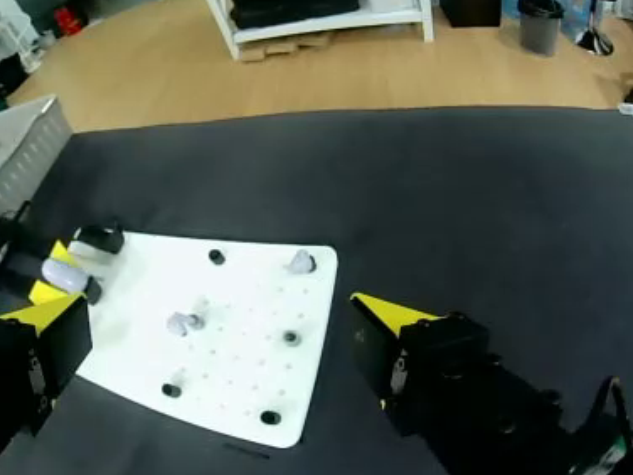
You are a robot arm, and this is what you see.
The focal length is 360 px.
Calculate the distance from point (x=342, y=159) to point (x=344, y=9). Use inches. 67.1 inches
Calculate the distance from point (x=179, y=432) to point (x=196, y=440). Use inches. 0.6 inches
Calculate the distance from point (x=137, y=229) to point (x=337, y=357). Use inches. 9.8 inches
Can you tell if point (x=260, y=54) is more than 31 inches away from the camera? Yes
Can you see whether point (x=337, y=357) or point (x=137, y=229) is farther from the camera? Point (x=137, y=229)
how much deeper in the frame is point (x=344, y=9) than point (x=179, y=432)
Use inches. 54.7 inches
